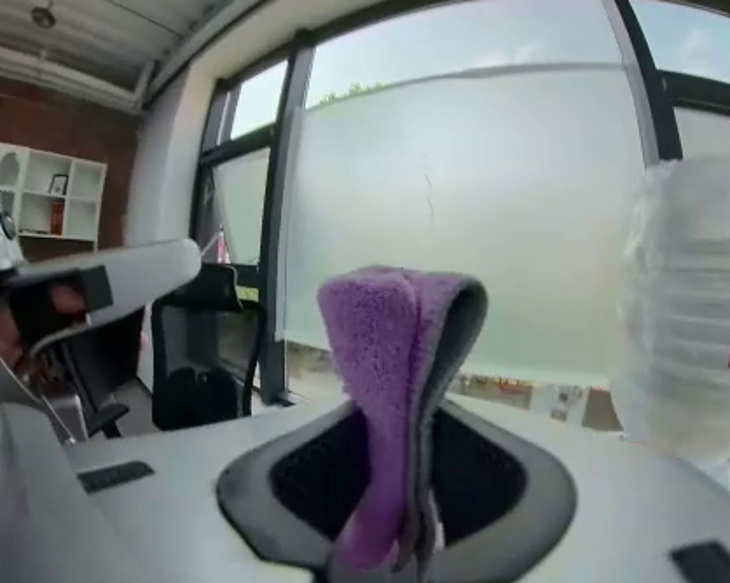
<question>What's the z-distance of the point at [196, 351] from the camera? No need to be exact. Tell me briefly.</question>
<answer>38 inches or so.</answer>
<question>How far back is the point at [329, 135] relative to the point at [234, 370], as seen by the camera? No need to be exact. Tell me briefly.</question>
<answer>Something like 9 inches.</answer>
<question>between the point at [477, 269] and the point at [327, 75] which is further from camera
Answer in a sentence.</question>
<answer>My answer is the point at [327, 75].</answer>
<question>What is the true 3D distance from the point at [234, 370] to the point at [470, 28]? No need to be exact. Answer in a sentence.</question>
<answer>I get 69 inches.</answer>
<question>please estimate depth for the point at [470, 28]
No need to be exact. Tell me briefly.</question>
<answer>31 inches.</answer>
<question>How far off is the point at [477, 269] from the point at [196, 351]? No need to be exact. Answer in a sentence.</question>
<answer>My estimate is 44 inches.</answer>
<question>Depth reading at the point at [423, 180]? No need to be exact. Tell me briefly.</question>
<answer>Maybe 38 inches.</answer>
